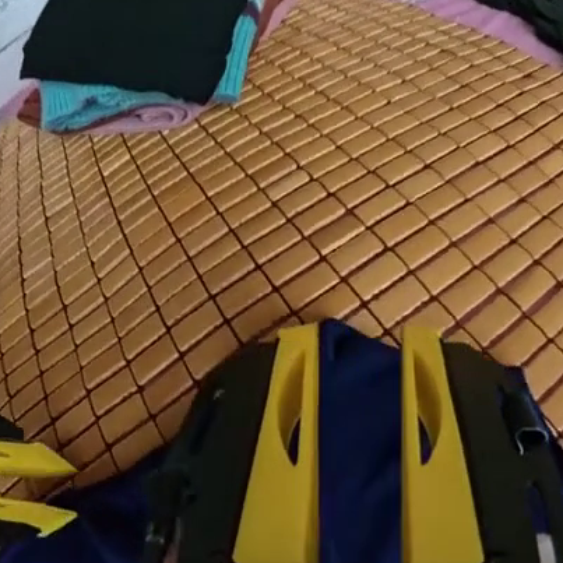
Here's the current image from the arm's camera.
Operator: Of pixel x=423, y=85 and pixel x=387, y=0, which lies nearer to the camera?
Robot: Pixel x=423, y=85, I think.
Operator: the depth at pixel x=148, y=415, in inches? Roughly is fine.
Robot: Depth: 9 inches.
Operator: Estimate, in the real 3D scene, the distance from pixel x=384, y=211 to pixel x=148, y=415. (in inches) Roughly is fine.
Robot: My estimate is 8 inches.
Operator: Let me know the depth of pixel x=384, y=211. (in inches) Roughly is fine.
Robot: It's about 11 inches away.
